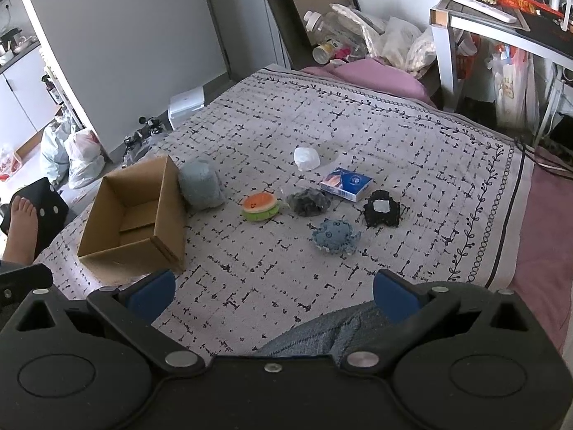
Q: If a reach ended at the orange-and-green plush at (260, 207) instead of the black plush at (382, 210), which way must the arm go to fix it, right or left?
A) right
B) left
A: A
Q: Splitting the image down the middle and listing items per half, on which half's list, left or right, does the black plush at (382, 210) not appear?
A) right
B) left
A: B
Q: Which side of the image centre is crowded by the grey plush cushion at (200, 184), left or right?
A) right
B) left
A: B
